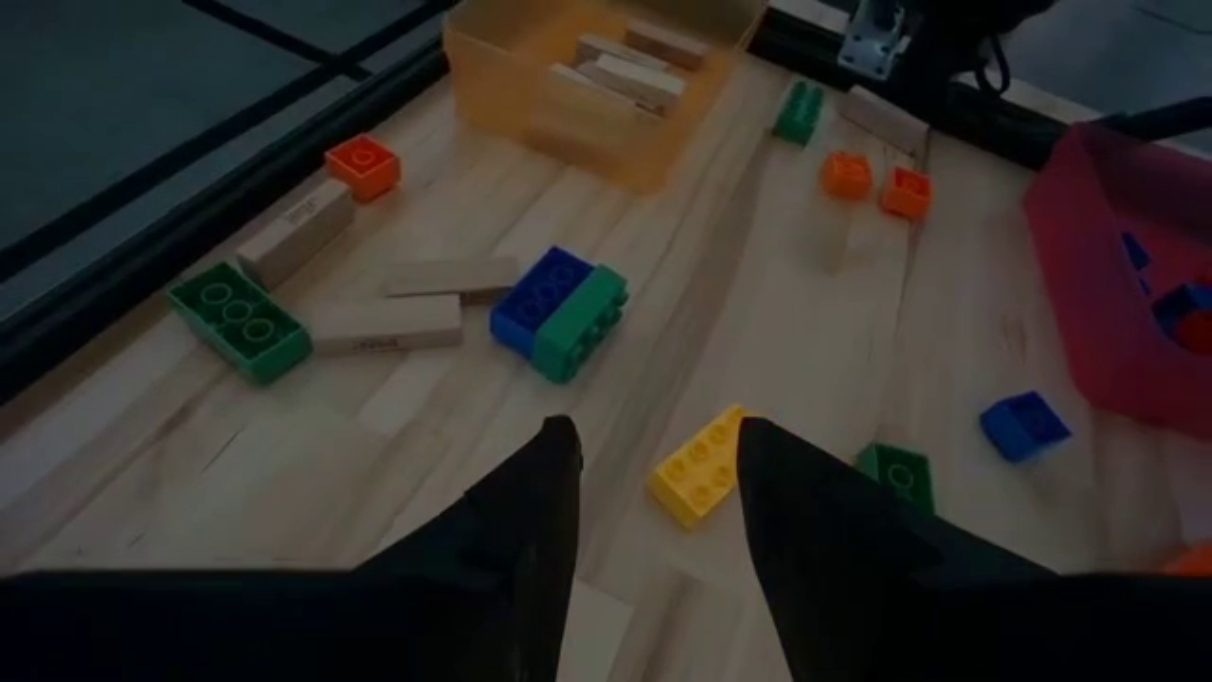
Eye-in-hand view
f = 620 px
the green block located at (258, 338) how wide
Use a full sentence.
The green block located at (258, 338) is approximately 1.4 inches in width.

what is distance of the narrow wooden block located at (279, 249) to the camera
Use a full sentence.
The narrow wooden block located at (279, 249) has a depth from the camera of 12.9 inches.

